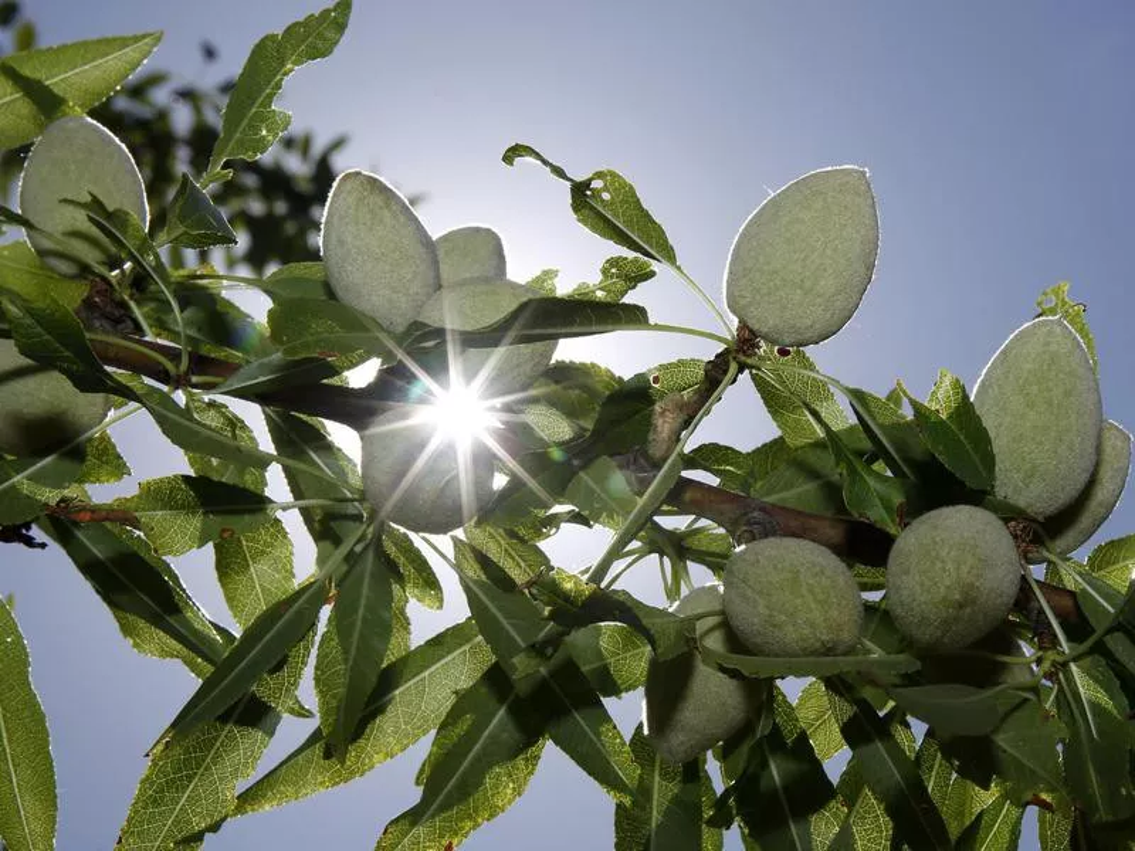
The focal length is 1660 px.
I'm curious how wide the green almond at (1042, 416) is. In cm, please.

2.3

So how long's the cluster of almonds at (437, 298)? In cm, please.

6.8

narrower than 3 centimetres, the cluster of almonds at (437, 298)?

No

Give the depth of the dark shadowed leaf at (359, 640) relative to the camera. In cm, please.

32.9

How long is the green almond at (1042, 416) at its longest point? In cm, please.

3.9

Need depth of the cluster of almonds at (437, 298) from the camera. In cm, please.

31.4

